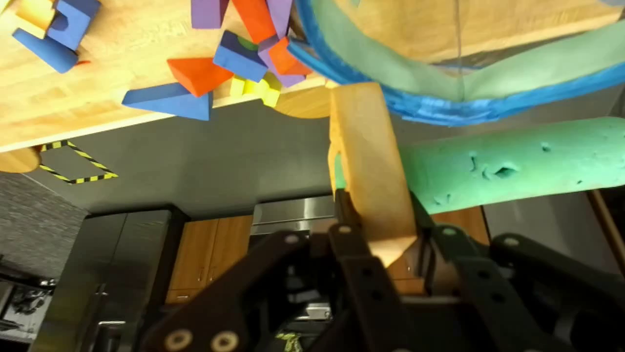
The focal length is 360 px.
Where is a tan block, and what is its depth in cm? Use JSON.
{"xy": [369, 146], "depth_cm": 16.2}
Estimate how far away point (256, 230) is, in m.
2.651
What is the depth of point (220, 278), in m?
0.099
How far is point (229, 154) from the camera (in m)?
2.309
